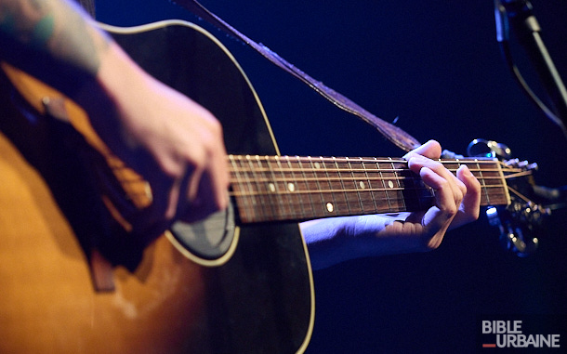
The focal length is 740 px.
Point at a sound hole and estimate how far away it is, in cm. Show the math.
Pixel: (207, 234)
Edges: (178, 242), (234, 228)
Size in pixels = sqrt((234 - 178)^2 + (242 - 228)^2) = 58 px
True size ≈ 6.4 cm
Distance from the camera = focal length * true size / size in pixels = 740 * 6.4 / 58 = 81.7 cm
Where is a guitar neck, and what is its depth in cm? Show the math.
Pixel: (343, 186)
Edges: (231, 189), (505, 183)
Size in pixels = sqrt((505 - 231)^2 + (189 - 183)^2) = 274 px
True size ≈ 34.9 cm
Distance from the camera = focal length * true size / size in pixels = 740 * 34.9 / 274 = 94.3 cm
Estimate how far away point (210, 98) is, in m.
0.90
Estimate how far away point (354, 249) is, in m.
1.18
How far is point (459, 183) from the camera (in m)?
1.08
